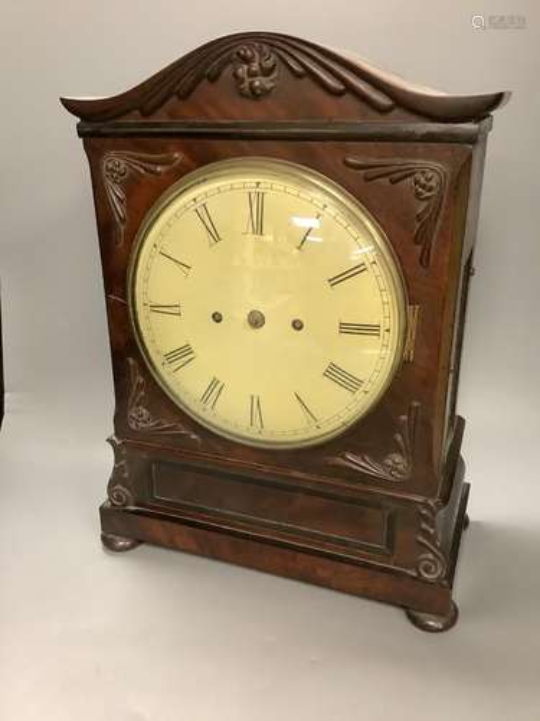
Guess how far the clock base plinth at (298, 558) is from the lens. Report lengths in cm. Roughly 98.3cm
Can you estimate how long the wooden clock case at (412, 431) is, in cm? Roughly 41.3cm
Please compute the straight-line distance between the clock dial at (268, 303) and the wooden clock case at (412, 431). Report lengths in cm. Roughly 14.4cm
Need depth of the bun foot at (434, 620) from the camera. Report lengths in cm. Roughly 95.0cm
